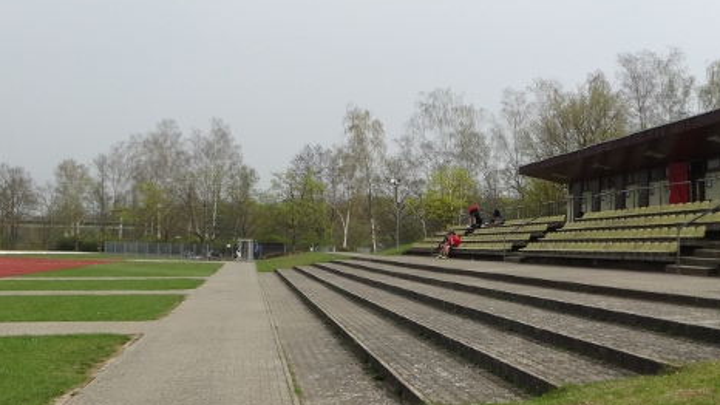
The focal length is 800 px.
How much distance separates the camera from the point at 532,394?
7.55 meters

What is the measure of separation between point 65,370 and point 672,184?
23.3m

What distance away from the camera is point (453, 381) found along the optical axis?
879 centimetres

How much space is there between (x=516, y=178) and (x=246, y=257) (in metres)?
27.5

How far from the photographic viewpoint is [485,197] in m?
64.4

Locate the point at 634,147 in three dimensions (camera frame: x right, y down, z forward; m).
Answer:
(9.59, -1.91, 27.59)

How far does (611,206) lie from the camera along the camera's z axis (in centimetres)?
3541

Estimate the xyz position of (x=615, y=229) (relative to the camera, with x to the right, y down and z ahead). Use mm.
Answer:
(8509, 903, 26220)

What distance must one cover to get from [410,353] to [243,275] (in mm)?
32490

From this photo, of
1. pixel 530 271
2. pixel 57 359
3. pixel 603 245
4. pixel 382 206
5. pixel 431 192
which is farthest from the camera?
pixel 382 206

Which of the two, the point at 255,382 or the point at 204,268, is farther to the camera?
the point at 204,268

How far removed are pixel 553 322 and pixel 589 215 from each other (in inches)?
903

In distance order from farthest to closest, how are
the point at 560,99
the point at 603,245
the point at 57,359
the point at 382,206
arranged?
the point at 382,206 → the point at 560,99 → the point at 603,245 → the point at 57,359

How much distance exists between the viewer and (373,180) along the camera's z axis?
229ft

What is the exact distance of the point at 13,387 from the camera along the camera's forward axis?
973 centimetres

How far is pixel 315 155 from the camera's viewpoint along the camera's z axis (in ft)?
263

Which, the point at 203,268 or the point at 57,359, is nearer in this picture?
the point at 57,359

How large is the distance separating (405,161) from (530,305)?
5546cm

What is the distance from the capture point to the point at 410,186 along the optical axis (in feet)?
225

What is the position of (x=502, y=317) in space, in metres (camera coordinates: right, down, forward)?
(2.10, 1.68, 11.57)

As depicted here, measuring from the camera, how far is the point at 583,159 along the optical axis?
1269 inches

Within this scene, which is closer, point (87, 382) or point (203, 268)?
point (87, 382)

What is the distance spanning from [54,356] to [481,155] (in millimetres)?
55067
